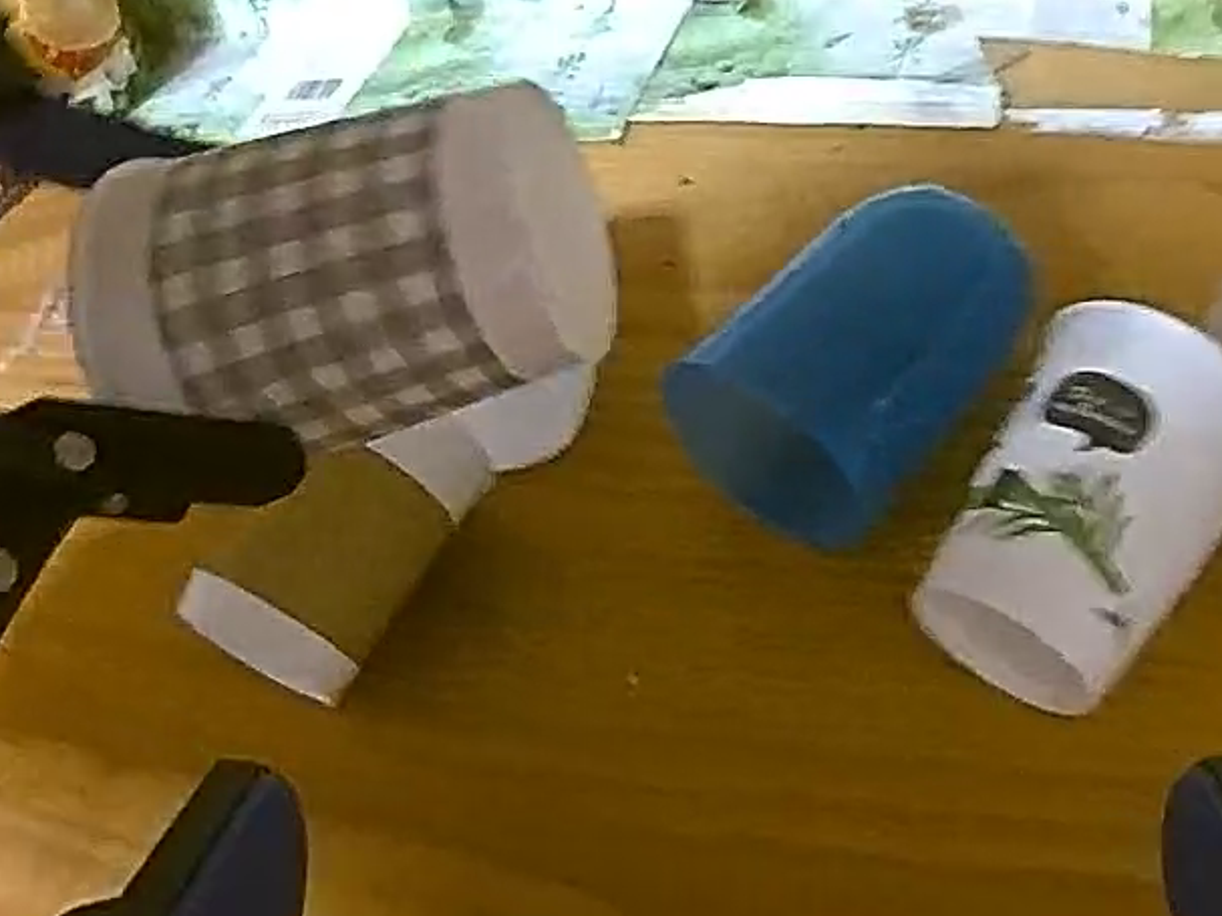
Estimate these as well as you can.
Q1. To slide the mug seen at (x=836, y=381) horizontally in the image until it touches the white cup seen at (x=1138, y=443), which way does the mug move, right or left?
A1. right

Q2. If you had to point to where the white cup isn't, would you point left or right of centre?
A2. left

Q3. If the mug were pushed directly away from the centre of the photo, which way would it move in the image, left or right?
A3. right

